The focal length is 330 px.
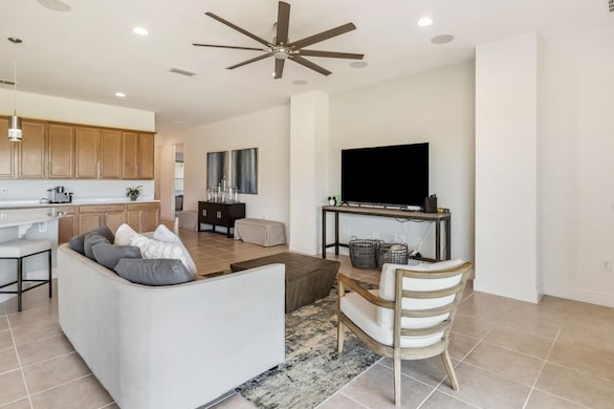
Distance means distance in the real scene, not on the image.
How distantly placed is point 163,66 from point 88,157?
286 cm

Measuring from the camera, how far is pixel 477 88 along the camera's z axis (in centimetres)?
391

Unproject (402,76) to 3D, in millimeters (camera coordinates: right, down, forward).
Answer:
(1471, -1963, 4988)

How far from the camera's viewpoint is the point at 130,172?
6756 mm

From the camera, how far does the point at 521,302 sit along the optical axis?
3.54 meters

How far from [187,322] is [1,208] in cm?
535

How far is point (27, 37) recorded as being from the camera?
3696 millimetres

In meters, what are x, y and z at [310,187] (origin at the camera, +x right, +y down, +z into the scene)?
(0.07, -0.31, 5.90)

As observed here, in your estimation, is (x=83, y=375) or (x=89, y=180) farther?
(x=89, y=180)

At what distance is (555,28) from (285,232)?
536 centimetres

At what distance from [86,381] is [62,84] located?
5.13m

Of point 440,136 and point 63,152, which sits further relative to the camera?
point 63,152

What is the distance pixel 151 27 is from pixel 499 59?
12.7ft

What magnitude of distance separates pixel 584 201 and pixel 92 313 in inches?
183

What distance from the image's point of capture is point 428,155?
4.59m

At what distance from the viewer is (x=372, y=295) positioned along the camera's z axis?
2017 millimetres

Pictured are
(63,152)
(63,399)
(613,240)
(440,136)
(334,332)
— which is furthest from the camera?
(63,152)

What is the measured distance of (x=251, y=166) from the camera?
778 cm

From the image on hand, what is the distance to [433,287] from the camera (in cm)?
181

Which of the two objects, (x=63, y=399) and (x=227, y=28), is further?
(x=227, y=28)

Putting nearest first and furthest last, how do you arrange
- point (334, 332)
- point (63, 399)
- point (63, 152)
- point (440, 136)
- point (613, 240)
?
point (63, 399) < point (334, 332) < point (613, 240) < point (440, 136) < point (63, 152)

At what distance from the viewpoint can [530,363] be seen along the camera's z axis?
2319mm

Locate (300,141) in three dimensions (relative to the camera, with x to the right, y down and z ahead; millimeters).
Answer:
(-122, -1175, 6070)
